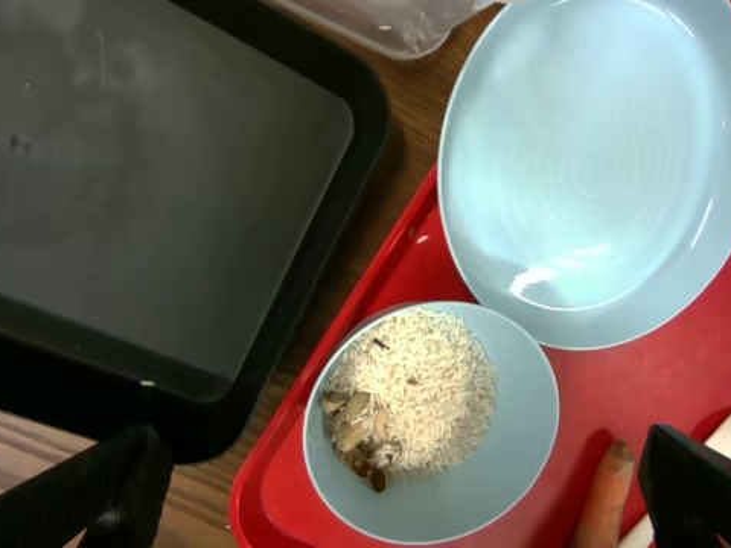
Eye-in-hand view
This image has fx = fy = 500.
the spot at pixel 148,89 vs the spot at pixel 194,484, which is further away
spot at pixel 194,484
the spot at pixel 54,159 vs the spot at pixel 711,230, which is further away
spot at pixel 711,230
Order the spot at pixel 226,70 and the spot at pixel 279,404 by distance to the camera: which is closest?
spot at pixel 226,70
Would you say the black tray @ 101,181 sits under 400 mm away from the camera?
Yes
